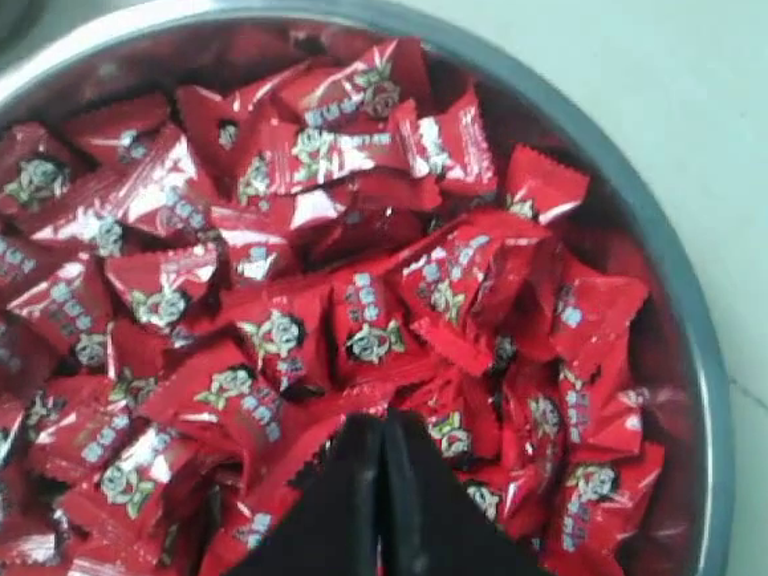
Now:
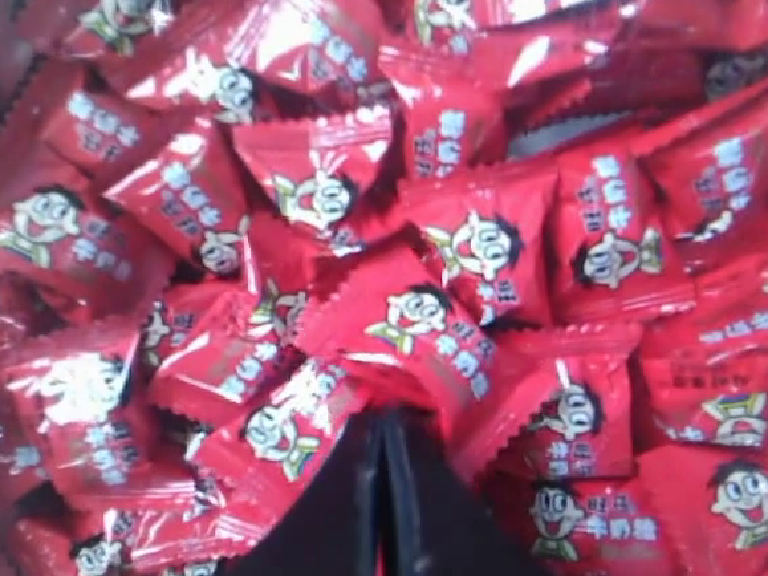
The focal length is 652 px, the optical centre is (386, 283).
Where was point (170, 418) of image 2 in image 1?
[42, 481]
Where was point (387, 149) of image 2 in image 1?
[214, 272]
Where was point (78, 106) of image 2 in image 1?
out of view
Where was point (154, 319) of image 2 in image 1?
[36, 403]
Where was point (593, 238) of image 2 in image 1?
[355, 327]
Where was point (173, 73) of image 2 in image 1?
[66, 223]
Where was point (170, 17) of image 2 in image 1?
[68, 187]
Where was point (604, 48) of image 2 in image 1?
[344, 207]
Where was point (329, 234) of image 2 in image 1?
[168, 330]
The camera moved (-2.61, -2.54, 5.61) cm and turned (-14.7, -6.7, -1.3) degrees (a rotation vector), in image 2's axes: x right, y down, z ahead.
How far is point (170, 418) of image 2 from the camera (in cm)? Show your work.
Same point in image 1: (42, 481)
Lens distortion: small
Corrected for the turn = (42, 481) rotated by (14.7, 6.7, 1.3) degrees = (144, 296)
Disparity in y = 296 - 418 = -122 px
Pixels from centre = 296 - 283 = 13 px
Depth = (focal length * move down - pixels from centre * move ahead) / disparity = (652 * (-2.54) - 13 * 5.61) / (-122) = (-1656.08 - 72.93) / (-122) = -1729.01 / (-122) = 14.2 cm
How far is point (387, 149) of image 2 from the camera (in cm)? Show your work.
Same point in image 1: (214, 272)
Lens distortion: small
Corrected for the turn = (214, 272) rotated by (14.7, 6.7, 1.3) degrees = (291, 99)
Disparity in x = 291 - 387 = -96 px
Pixels from centre = 291 - 386 = -95 px
Depth = (focal length * move right - pixels from centre * move ahead) / disparity = (652 * (-2.61) - (-95) * 5.61) / (-96) = (-1701.72 - (-532.95)) / (-96) = -1168.77 / (-96) = 12.2 cm
